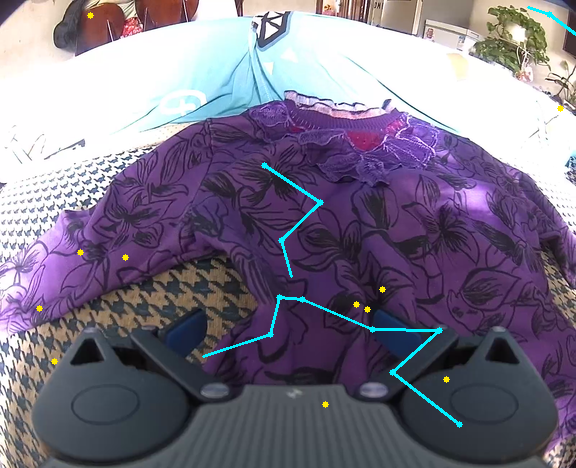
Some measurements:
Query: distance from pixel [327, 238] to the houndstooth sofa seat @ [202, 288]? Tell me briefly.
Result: 0.107 m or so.
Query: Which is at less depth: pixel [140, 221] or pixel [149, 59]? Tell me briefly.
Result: Looks like pixel [140, 221].
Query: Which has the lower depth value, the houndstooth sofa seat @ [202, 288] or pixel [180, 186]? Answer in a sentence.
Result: The houndstooth sofa seat @ [202, 288] is the nearer one.
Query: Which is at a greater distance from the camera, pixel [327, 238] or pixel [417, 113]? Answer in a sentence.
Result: Pixel [417, 113] sits farther back.
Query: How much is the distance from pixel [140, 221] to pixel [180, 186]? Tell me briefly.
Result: Roughly 0.052 m.
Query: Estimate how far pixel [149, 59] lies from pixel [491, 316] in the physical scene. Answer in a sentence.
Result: They're about 0.530 m apart.
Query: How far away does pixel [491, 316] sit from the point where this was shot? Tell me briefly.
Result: 0.184 m from the camera.
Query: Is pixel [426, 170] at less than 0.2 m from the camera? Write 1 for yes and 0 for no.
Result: 0
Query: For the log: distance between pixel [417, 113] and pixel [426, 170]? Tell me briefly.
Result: About 0.156 m apart.
